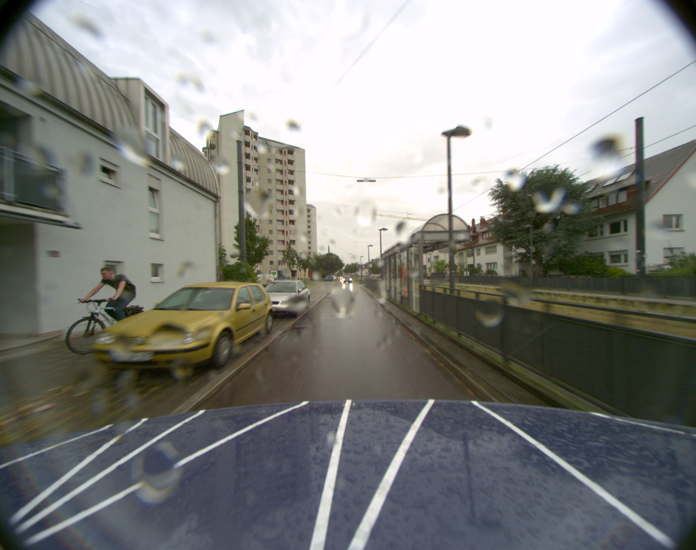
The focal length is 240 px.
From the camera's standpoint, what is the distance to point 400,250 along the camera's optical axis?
9.95 m

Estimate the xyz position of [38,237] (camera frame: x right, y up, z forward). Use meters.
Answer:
(-7.07, 0.92, 5.56)

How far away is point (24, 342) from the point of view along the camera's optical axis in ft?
18.0

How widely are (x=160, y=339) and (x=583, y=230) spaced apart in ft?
102

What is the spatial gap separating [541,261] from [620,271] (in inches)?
246

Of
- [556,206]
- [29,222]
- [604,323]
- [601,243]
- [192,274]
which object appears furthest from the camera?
[601,243]

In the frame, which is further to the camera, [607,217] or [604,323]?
[607,217]

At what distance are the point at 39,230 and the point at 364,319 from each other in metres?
8.40

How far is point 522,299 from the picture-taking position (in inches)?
535

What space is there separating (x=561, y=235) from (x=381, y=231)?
18.1 m

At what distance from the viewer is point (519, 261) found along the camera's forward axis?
29.3 m

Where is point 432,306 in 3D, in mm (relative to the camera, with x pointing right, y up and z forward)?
(2089, -713, 6120)

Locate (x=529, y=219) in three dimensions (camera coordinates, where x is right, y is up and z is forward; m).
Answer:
(17.98, 5.86, 24.41)

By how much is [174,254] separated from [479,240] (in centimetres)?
4875

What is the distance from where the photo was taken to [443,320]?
18.0ft

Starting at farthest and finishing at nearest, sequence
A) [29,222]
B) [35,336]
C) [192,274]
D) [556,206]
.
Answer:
[556,206], [192,274], [35,336], [29,222]

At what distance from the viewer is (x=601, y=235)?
24.0m

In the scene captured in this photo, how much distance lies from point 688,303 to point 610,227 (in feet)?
63.7

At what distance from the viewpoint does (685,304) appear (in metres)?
8.70

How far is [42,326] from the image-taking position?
5601 millimetres

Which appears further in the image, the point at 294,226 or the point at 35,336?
the point at 294,226

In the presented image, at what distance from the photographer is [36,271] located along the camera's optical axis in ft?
18.1

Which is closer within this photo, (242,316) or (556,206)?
(242,316)
